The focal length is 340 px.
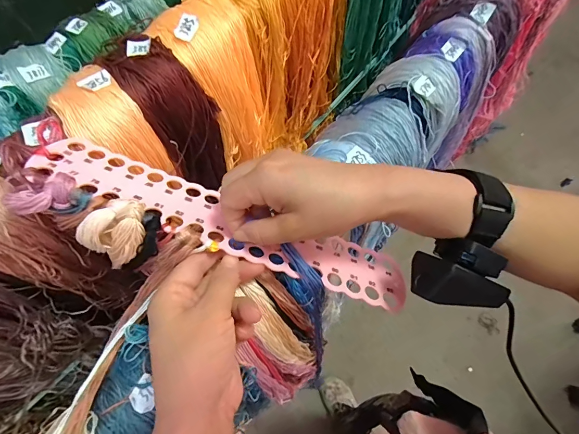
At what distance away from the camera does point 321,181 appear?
21.0 cm

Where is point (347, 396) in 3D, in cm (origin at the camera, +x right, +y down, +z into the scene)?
(18.4, 57.1, 109.1)

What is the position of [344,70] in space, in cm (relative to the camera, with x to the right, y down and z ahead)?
(8.2, -21.9, 51.4)

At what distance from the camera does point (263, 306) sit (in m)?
0.270

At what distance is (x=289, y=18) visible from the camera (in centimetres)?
36.2

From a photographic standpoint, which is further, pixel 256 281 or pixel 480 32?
pixel 480 32

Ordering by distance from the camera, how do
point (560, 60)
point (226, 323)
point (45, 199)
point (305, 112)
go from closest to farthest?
point (226, 323)
point (45, 199)
point (305, 112)
point (560, 60)

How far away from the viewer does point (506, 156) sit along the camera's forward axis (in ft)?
4.461

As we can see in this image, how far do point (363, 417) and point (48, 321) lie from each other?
41.2cm

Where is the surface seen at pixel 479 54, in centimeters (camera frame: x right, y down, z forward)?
(21.1, -18.0, 38.2)

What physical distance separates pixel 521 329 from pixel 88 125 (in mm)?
1352

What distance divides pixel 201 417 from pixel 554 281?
0.849 feet

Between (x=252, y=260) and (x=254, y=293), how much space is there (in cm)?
3.4

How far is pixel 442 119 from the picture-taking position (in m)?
0.365

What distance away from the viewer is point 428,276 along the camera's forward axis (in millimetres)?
229

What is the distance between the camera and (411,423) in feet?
1.196

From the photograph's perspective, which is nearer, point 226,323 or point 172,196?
point 226,323

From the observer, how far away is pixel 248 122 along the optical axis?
38.9 cm

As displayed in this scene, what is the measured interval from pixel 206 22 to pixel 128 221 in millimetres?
196

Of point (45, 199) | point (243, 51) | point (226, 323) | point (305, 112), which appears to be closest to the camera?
point (226, 323)

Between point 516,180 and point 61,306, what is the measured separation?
157.0 centimetres

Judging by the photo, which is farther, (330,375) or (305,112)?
(330,375)

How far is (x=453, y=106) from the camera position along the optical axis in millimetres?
370
